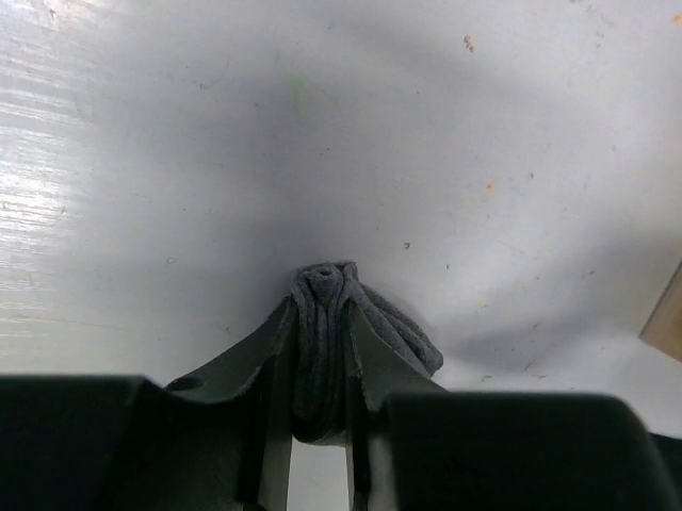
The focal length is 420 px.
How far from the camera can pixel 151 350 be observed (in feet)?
0.468

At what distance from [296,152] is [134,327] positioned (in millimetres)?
78

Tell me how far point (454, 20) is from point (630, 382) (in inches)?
11.04

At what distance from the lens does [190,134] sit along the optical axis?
0.394ft

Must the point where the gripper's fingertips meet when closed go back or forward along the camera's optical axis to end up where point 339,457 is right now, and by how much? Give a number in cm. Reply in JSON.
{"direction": "forward", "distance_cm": 5.2}

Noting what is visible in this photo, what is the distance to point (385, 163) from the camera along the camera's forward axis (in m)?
0.148

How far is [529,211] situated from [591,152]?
39 mm

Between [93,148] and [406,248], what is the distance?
11.2cm

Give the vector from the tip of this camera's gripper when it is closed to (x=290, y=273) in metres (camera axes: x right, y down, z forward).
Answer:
(-0.012, -0.012, 0.002)

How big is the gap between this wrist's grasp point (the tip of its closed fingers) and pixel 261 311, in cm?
2.3

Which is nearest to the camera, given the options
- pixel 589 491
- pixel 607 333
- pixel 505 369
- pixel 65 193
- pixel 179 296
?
pixel 589 491

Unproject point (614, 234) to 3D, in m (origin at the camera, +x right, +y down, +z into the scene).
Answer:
(0.144, -0.012, 0.216)

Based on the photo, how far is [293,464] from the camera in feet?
0.630

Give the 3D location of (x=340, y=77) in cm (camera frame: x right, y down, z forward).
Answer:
(0.0, -5.7, 13.0)

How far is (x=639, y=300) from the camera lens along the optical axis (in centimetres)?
25.1

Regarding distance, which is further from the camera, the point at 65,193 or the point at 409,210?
the point at 409,210

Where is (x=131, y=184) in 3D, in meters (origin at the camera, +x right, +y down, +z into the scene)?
(-0.060, -0.021, 0.120)

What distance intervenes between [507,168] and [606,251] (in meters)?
0.094

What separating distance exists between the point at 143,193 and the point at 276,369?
0.071m

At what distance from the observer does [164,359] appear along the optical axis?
146 millimetres

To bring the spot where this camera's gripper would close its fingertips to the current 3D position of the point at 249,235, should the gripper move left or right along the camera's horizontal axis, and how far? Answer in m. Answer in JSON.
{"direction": "left", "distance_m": 0.024}

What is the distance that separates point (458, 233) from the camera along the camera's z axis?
0.175 metres

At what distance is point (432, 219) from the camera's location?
0.545ft

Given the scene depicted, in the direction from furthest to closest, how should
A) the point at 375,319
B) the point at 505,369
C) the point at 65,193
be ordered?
the point at 505,369, the point at 375,319, the point at 65,193

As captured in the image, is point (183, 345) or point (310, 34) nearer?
point (310, 34)

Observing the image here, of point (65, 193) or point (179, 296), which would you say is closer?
point (65, 193)

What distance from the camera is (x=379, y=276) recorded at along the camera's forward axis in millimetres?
168
